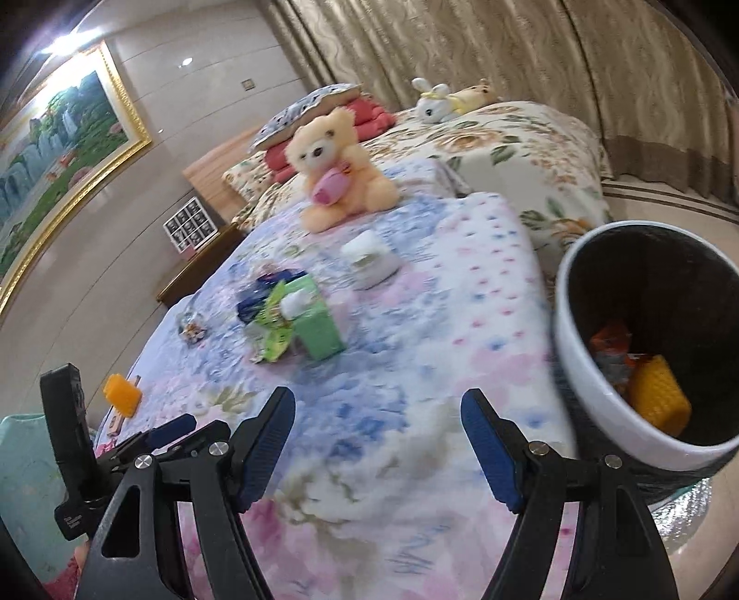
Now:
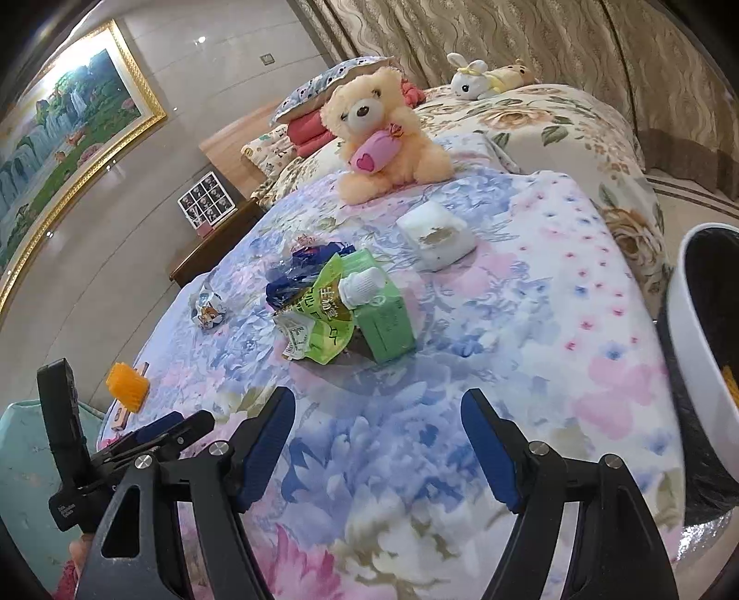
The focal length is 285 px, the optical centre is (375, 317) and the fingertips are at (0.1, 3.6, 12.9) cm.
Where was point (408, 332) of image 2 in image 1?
[335, 336]
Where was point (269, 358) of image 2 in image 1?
[241, 363]
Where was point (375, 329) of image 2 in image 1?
[308, 335]
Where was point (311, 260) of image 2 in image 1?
[271, 284]
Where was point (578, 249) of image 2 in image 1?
[484, 262]
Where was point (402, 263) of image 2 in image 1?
[342, 284]
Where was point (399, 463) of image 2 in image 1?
[322, 431]
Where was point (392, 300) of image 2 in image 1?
[318, 313]
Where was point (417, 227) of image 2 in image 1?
[352, 254]
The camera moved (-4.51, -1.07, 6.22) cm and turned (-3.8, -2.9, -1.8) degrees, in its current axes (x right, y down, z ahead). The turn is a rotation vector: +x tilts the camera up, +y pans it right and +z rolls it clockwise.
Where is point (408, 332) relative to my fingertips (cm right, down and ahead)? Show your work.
Same point in image 1: (335, 336)
Lens distortion: small
Without the rotation = (335, 336) rotated by (3.8, 2.9, 1.8) degrees = (349, 316)
Parallax in x = 349 - 408 = -59 px
Pixels from centre = 349 - 375 = -26 px
Depth = (focal length × move right - pixels from centre × move ahead) / parallax = (285 × (-4.51) - (-26) × 6.22) / (-59) = (-1285.35 - (-161.72)) / (-59) = -1123.63 / (-59) = 19.0 cm
Right of the camera = (x - centre x) × depth / focal length = (408 - 375) × 19.0 / 285 = 2.2 cm
Down from the camera = (y - centre y) × depth / focal length = (332 - 317) × 19.0 / 285 = 1.0 cm
From the fingertips = (right, down, depth) - fingertips = (2.2, 1.0, 19.0) - (0.1, 3.6, 12.9) = (2.1, -2.6, 6.1) cm
Would the fingertips close on that exact spot? no
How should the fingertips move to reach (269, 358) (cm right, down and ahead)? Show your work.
Same point in image 1: (241, 363)
Lens distortion: too large to triangulate
Estimated depth ≈ 26.4 cm
Right of the camera ≈ -10.4 cm
Down from the camera ≈ 4.1 cm
From the fingertips = (right, down, depth) - fingertips = (-10.4, 4.1, 26.4) - (0.1, 3.6, 12.9) = (-10.5, 0.5, 13.5) cm
Would the fingertips close on that exact spot? no
